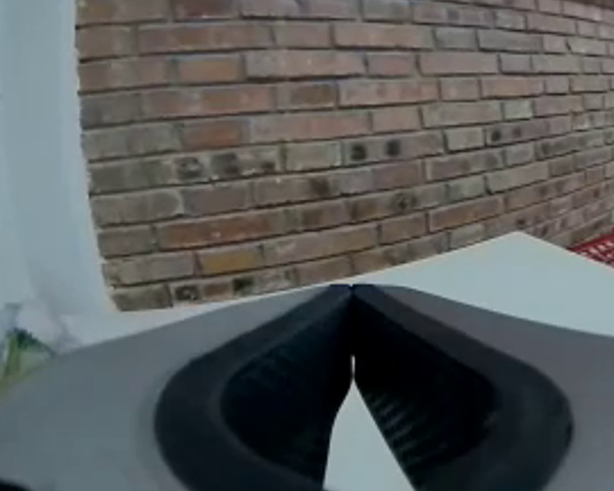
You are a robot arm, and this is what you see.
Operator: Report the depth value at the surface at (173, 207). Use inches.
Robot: 24.3 inches.
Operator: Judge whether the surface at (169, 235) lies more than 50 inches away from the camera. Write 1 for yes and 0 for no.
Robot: 0
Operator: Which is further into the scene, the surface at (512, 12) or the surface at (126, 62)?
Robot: The surface at (512, 12).
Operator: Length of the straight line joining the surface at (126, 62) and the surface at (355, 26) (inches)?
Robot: 17.4 inches.
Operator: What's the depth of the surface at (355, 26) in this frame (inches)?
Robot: 22.3 inches.
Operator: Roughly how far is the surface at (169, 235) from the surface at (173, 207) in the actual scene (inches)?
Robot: 2.1 inches.
